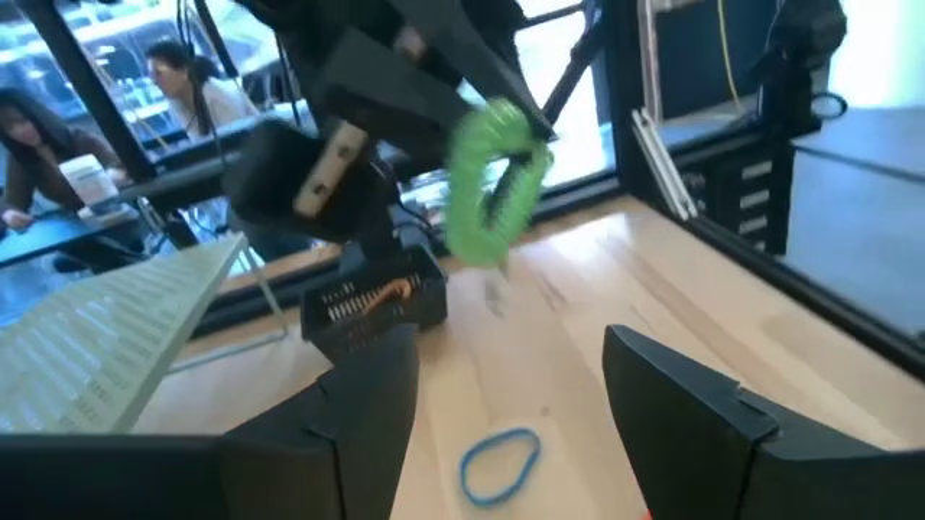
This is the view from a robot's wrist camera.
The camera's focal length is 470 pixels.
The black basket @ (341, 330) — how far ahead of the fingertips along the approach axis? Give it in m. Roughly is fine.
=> 0.31 m
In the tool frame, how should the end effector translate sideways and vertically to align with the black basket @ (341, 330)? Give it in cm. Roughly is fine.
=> left by 13 cm, down by 16 cm
